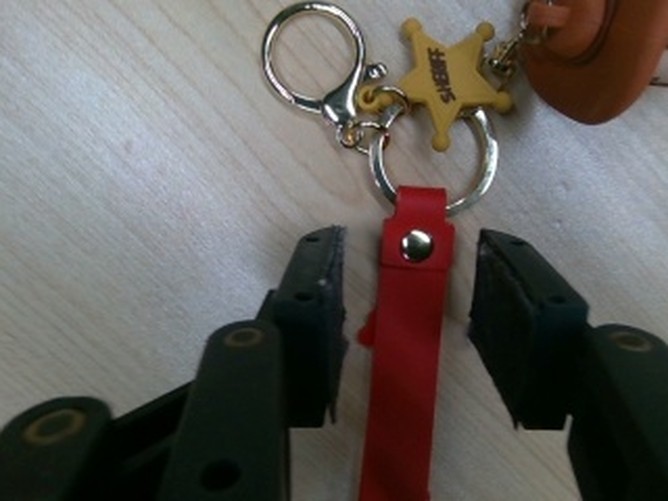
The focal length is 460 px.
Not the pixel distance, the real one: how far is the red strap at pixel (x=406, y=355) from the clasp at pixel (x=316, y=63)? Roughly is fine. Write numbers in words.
seven centimetres
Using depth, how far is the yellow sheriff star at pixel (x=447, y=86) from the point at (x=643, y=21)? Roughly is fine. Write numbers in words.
four centimetres
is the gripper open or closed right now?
it's open
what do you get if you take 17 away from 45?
45 minus 17 is 28.
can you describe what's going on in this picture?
a black two-jaw gripper is over a pale wood-grain surface, with a red strap between its jaws. the strap is attached to a metal ring along with a yellow star charm and a silver clasp. part of a brown leather-looking piece shows at the top right.
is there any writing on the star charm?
yes, there is
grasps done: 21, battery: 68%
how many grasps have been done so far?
21 grasps have been done so far.
